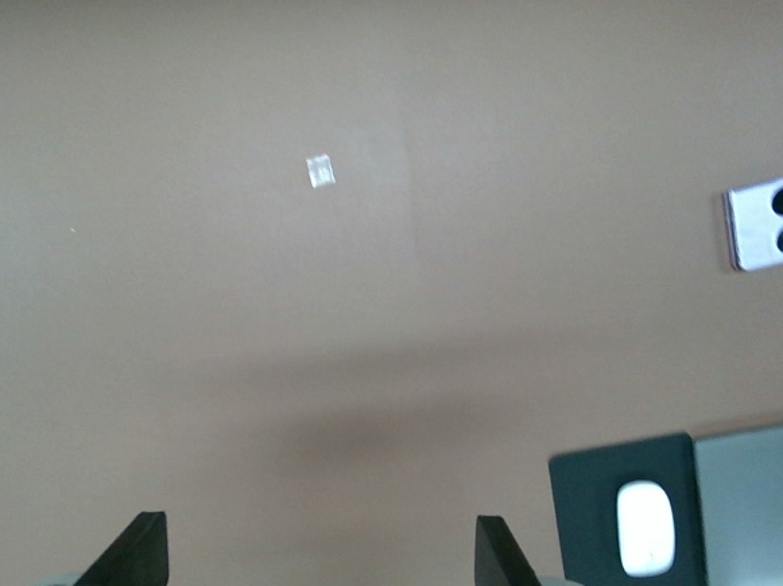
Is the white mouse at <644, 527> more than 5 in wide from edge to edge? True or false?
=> false
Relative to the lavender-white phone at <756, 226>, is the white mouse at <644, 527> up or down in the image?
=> down
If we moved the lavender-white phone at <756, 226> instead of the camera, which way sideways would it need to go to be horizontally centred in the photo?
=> left
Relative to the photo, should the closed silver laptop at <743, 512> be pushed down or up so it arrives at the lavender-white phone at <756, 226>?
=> up
